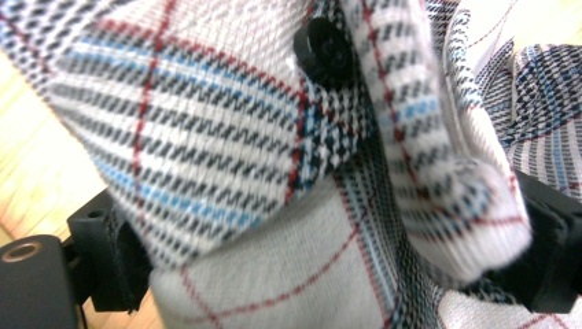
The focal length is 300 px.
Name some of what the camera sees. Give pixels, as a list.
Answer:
- plaid shirt (287, 170)
- black button (327, 45)

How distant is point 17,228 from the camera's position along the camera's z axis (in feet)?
0.49

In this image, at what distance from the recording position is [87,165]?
0.499ft

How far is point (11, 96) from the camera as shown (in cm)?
15.7

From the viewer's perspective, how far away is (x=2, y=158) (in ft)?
0.50

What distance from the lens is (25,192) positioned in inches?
5.94

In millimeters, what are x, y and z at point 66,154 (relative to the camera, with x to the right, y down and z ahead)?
(-116, -5, 153)

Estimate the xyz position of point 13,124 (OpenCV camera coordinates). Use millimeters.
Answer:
(-146, -21, 155)

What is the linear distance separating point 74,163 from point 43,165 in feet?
0.05

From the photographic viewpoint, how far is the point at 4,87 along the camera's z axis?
15.8 centimetres

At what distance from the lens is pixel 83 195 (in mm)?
150

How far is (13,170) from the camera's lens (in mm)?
152

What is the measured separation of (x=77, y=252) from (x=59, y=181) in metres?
0.11
